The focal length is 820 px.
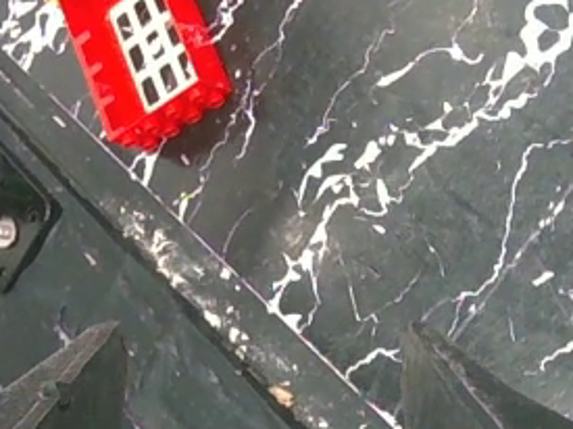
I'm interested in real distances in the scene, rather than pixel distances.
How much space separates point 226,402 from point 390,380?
0.093 m

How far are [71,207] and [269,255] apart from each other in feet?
0.490

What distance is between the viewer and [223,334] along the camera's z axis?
419mm

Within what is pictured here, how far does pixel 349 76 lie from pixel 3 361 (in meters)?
0.274

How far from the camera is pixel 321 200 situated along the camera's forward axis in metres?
0.394

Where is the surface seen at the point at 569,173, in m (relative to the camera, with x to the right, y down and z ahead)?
(0.115, -0.016, 0.335)

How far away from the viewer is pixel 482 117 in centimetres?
35.8

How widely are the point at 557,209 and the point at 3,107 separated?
367 mm

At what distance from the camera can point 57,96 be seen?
0.510 m

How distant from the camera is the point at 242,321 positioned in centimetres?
41.4

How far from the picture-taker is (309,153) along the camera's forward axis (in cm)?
40.2

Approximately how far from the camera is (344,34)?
403mm

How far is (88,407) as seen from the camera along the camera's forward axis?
0.384ft

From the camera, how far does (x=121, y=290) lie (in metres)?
0.458

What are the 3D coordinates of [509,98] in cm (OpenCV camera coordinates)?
(9.5, -4.9, 35.3)

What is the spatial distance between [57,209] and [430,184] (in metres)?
0.239

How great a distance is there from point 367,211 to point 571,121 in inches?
3.83

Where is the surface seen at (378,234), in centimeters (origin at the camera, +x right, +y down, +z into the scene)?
(4.2, 0.9, 37.6)
